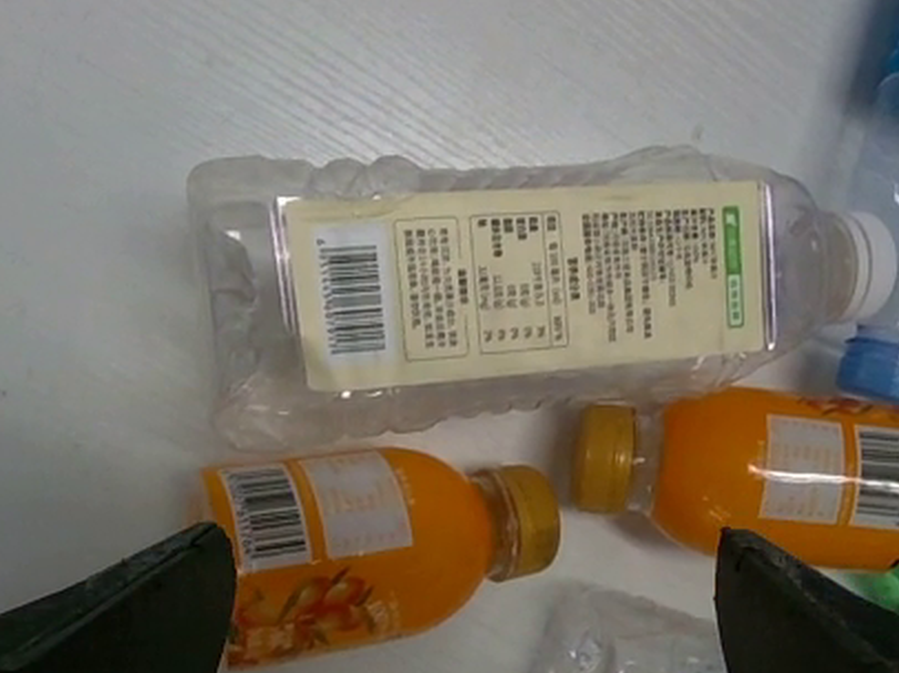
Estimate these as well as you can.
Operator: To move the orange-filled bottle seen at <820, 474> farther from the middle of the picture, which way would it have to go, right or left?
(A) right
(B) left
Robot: A
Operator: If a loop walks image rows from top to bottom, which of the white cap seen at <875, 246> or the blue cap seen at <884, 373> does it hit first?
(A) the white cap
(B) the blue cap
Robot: A
